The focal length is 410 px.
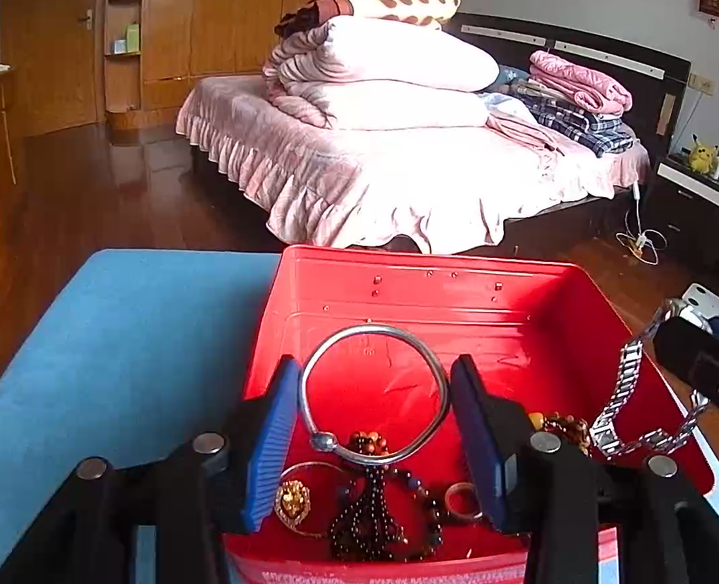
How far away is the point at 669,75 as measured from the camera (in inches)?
62.57

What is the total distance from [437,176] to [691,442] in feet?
2.978

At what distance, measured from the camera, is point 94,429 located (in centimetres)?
22.5

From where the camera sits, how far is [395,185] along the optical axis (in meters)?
0.931

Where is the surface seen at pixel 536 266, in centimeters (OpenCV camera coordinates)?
(14.8, -2.0, 32.1)

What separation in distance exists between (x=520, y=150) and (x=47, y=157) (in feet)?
9.814

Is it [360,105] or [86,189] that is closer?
[360,105]

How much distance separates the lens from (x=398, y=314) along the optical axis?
13.67 inches

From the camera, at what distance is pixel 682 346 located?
4.18 inches

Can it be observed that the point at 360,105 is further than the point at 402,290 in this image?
Yes

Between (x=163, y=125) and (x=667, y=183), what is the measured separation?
3.457 m

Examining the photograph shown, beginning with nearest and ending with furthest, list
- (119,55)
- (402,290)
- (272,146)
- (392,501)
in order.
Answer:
(392,501) → (402,290) → (272,146) → (119,55)

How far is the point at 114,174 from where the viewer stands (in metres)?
2.037

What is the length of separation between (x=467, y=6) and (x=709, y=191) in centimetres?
233.6

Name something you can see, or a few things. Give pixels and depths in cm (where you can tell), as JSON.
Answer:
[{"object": "red box", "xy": [443, 285], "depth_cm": 33.3}, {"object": "silver bangle", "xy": [376, 392]}]

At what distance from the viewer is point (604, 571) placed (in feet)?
0.553

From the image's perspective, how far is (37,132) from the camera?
2.605 meters

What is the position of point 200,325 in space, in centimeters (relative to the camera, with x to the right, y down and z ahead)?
(-13.2, 2.9, 32.3)
